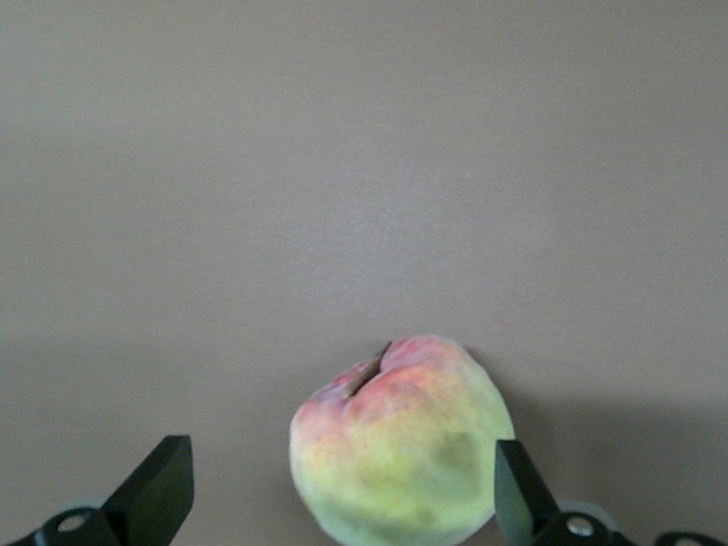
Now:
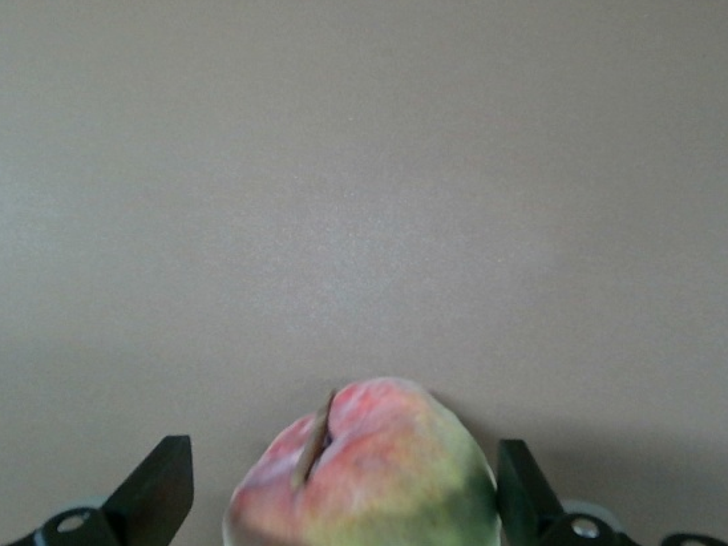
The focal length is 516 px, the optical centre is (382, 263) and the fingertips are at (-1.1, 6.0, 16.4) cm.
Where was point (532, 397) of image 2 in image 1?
[537, 355]
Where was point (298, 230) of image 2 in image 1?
[326, 223]
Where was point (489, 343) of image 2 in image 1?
[498, 311]
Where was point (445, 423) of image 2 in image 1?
[473, 371]
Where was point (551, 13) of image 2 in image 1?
[539, 14]
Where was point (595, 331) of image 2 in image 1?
[590, 295]
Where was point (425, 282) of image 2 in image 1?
[440, 262]
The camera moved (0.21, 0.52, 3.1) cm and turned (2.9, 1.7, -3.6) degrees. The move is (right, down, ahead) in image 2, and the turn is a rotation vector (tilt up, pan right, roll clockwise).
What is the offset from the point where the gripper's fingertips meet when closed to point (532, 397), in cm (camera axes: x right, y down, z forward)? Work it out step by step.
In image 1: (537, 355)
Lens distortion: small
Without the rotation = (537, 355) rotated by (-2.9, -1.7, 3.6) degrees = (515, 390)
Parallax in x = 515 − 532 = -17 px
Pixels from centre = 515 − 382 = 133 px
Depth = (focal length × move right − pixels from centre × move ahead) ÷ parallax = (516 × 0.21 − 133 × 3.1) ÷ (-17) = (108.36 − 412.3) ÷ (-17) = -303.94 ÷ (-17) = 17.9 cm
Right of the camera = (x − centre x) × depth ÷ focal length = (532 − 382) × 17.9 ÷ 516 = 5.2 cm
Down from the camera = (y − centre y) × depth ÷ focal length = (397 − 263) × 17.9 ÷ 516 = 4.6 cm
From the fingertips = (right, down, depth) − fingertips = (5.2, 4.6, 17.9) − (-1.1, 6.0, 16.4) = (6.3, -1.4, 1.5) cm
Between the fingers? no
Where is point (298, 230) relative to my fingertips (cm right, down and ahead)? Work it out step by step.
In image 1: (326, 223)
Lens distortion: small
Without the rotation = (326, 223) rotated by (-2.9, -1.7, 3.6) degrees = (312, 245)
Parallax in y = 245 − 230 = 15 px
Pixels from centre = 245 − 263 = -18 px
Depth = (focal length × move down − pixels from centre × move ahead) ÷ parallax = (516 × 0.52 − (-18) × 3.1) ÷ 15 = (268.32 − (-55.8)) ÷ 15 = 324.12 ÷ 15 = 21.6 cm
Right of the camera = (x − centre x) × depth ÷ focal length = (298 − 382) × 21.6 ÷ 516 = -3.5 cm
Down from the camera = (y − centre y) × depth ÷ focal length = (230 − 263) × 21.6 ÷ 516 = -1.4 cm
From the fingertips = (right, down, depth) − fingertips = (-3.5, -1.4, 21.6) − (-1.1, 6.0, 16.4) = (-2.4, -7.4, 5.2) cm
Between the fingers? no
